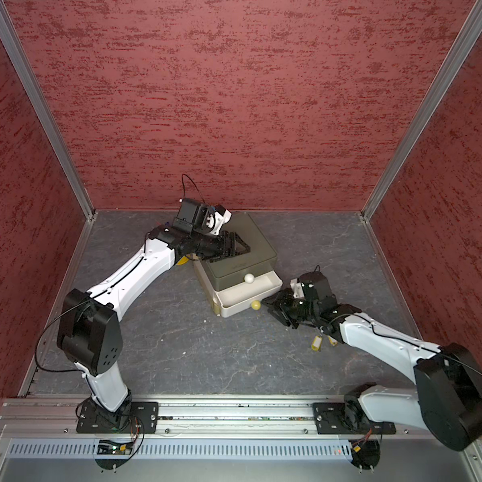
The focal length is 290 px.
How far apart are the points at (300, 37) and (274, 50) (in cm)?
7.1
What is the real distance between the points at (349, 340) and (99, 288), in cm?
50.9
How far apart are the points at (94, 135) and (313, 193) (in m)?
0.86
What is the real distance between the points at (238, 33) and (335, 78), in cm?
31.4
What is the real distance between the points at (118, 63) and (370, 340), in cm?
93.4
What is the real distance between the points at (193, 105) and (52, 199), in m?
0.58
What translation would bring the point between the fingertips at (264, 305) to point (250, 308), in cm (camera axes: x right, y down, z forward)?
-4.4, 0.2, -2.5
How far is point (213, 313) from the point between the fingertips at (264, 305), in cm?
17.1
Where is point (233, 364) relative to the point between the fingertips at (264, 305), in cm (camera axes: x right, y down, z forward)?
-9.5, 16.6, -3.1
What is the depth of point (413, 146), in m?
0.99
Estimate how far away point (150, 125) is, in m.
0.97
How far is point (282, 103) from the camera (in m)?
0.91
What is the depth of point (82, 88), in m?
0.88
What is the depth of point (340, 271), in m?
1.05
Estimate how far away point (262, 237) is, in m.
0.88
